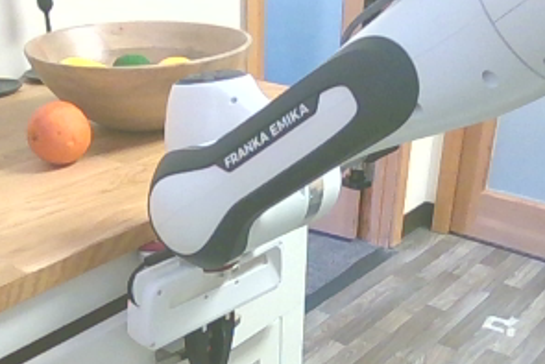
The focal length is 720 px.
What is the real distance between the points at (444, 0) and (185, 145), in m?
0.28
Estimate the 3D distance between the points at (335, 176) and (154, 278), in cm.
19.6
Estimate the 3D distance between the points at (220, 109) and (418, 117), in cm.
22.7
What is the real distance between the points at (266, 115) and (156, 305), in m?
0.26
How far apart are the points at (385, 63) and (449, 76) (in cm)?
4.0
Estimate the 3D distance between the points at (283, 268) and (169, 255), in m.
0.16
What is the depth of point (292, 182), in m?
0.50
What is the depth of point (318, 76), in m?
0.47
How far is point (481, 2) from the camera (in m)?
0.42
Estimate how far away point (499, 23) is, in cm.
41.6
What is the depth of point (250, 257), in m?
0.77
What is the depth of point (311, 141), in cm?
48.1
